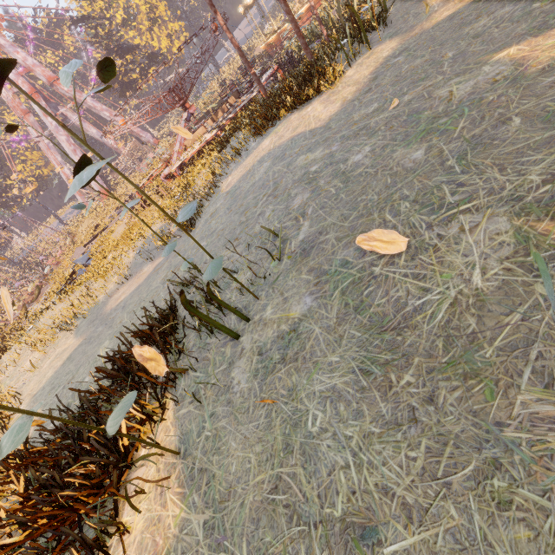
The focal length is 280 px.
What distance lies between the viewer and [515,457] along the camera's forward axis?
117 cm

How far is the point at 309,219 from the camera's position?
3.36 m

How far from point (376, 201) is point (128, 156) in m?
57.5

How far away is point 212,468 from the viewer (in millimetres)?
1999

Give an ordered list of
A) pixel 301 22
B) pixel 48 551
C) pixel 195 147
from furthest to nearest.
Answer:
1. pixel 301 22
2. pixel 195 147
3. pixel 48 551

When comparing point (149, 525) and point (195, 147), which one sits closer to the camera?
point (149, 525)

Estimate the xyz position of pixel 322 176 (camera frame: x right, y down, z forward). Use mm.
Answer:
(631, -1426, 3918)

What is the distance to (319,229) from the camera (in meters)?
3.09

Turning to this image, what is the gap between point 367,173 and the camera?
3221mm

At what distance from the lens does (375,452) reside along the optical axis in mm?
1473

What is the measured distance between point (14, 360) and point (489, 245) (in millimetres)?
11256

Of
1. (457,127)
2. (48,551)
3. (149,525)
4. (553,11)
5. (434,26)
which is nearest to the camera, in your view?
(149,525)

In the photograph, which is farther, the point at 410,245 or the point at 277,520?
the point at 410,245

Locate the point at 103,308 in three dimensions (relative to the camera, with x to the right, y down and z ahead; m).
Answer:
(-4.82, 0.85, 7.69)

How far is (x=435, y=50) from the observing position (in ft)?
14.4

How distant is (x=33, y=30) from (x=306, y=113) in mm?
90322

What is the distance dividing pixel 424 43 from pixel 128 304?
767 centimetres

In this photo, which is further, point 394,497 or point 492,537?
point 394,497

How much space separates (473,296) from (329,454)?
1266 mm

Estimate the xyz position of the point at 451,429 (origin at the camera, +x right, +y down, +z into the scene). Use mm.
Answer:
(842, 737, 1344)

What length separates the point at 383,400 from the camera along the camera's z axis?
1.60 metres

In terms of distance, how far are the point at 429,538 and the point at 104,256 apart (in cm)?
1623

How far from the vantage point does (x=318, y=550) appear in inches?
53.6
